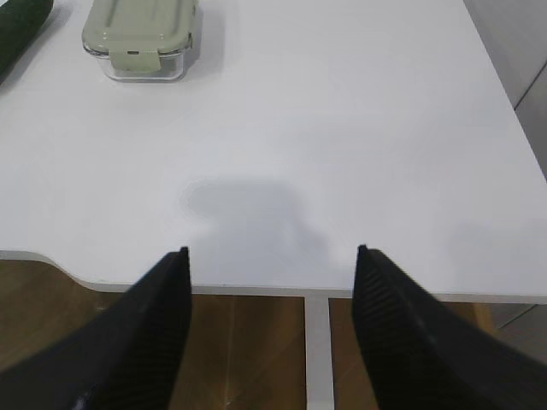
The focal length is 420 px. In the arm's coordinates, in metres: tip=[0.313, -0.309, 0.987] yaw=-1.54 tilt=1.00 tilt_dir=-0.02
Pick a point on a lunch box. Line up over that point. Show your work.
Lunch box: pixel (140, 36)
Going straight down, the gripper lands at: (244, 381)
Error right in the image ≈ -0.107 m
Error up in the image ≈ 0.298 m
Image right, in the arm's axes = (cos(yaw), sin(yaw)) = (cos(-1.54), sin(-1.54)) = (0.031, -1.000)
Image up, in the arm's axes = (-sin(yaw), cos(yaw)) = (1.000, 0.031)
Move = error right * image right + error up * image up = -0.107 * (0.031, -1.000) + 0.298 * (1.000, 0.031) = (0.295, 0.116) m
Target = tip + move = (0.313, -0.309) + (0.295, 0.116) = (0.608, -0.193) m
Distance to move = sqrt(0.295^2 + 0.116^2) = 0.317 m
Already lined up (within 0.02 m)? 0.317 >= 0.02, so no
